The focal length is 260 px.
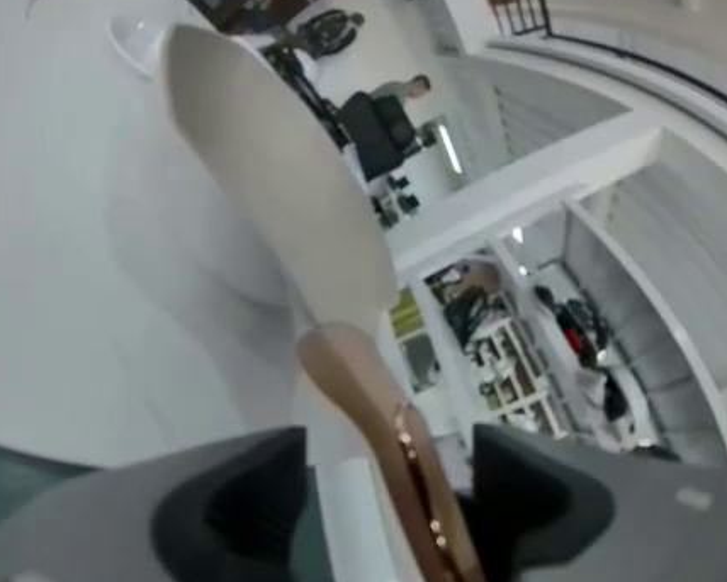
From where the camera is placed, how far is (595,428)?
54.1cm

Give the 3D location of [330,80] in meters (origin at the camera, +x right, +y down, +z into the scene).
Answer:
(-0.552, -3.104, 3.216)

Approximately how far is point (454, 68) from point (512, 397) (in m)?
6.185

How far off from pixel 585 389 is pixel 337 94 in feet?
14.654

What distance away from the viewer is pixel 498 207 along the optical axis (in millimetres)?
1049

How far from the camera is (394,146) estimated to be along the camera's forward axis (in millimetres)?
1444

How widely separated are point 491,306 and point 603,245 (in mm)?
777

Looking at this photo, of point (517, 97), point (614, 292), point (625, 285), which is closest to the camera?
point (625, 285)

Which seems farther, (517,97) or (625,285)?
(517,97)

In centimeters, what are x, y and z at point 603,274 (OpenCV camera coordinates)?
(111.1, -9.4, 89.9)

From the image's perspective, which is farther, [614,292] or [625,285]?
[614,292]

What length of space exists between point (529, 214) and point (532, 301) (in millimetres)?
500

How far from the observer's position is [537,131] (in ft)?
7.330

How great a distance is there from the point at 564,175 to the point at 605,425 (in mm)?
1063

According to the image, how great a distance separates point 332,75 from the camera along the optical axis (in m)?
3.158

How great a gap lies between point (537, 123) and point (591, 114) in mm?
1049

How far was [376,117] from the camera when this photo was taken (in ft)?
4.321

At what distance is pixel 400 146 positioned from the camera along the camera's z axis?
1452 millimetres

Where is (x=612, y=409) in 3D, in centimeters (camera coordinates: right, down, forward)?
(79.8, 38.4, 55.6)

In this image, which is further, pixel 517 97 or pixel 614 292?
pixel 517 97

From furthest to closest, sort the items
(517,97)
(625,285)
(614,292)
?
(517,97), (614,292), (625,285)

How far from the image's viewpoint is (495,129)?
9.641 feet

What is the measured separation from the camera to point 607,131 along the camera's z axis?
2.806ft
